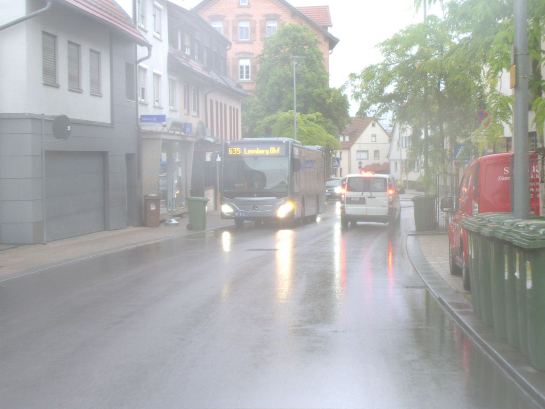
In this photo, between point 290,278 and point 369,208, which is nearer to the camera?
point 290,278

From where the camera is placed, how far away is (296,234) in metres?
33.0

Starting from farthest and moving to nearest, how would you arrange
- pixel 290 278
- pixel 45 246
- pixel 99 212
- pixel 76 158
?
1. pixel 99 212
2. pixel 76 158
3. pixel 45 246
4. pixel 290 278

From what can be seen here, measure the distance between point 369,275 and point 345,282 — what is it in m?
0.84

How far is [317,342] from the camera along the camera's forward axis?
11101 mm

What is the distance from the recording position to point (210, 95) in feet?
181

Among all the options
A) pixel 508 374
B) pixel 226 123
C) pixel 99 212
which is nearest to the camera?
pixel 508 374

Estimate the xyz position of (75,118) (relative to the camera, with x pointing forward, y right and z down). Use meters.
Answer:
(26.52, -4.48, -1.94)

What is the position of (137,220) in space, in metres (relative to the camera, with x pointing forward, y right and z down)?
(37.87, -4.37, 0.51)

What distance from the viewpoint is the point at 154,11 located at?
41.3 m

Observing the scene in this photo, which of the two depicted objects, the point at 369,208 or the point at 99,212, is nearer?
the point at 99,212

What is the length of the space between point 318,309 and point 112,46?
2150 centimetres

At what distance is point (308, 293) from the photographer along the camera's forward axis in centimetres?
1575

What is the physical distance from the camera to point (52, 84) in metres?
27.6

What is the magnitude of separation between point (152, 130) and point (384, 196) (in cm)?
830

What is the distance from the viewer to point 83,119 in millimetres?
30185

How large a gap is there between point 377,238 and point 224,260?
1714cm

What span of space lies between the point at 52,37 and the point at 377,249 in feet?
50.9

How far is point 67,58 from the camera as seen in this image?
29.1 m

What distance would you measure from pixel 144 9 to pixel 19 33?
40.6 feet

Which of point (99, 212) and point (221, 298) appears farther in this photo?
point (99, 212)

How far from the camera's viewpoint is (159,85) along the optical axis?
137 ft

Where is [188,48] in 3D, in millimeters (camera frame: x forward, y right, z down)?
(52120, -3768, -6924)
